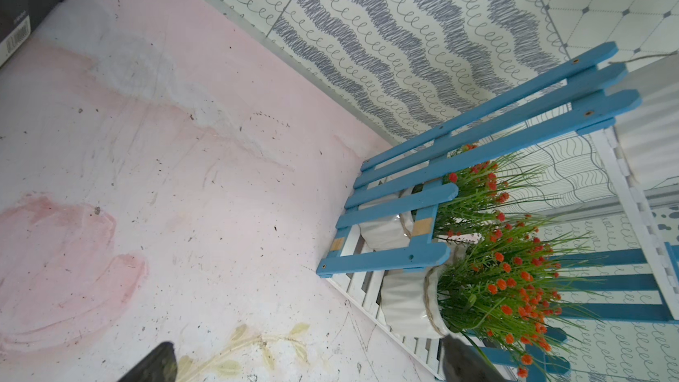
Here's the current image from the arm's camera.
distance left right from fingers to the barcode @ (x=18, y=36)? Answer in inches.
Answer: Left 8.9 inches
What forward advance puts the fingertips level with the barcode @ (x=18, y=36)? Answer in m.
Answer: 0.180 meters
